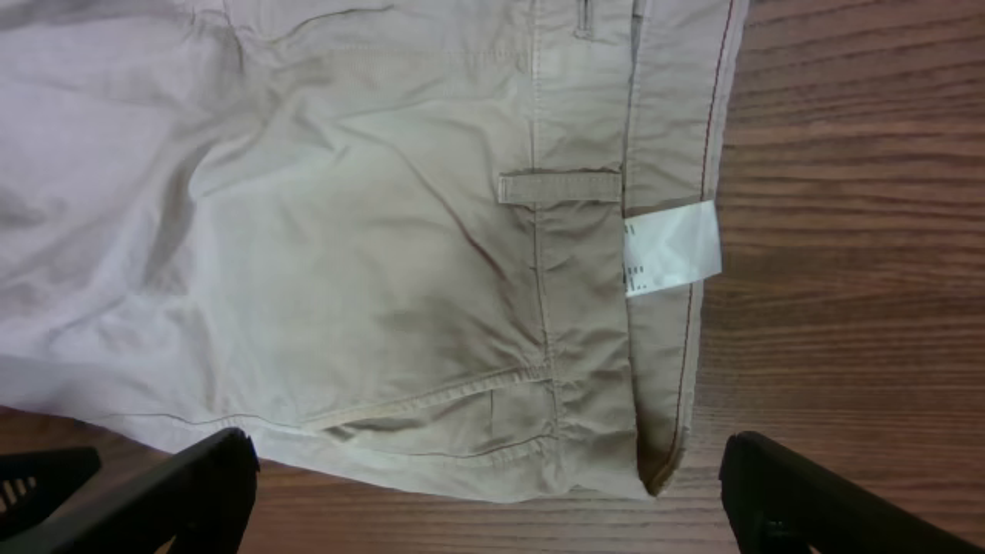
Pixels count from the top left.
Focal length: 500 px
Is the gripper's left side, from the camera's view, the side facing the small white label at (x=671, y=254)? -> No.
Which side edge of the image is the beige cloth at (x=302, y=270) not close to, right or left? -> Right.
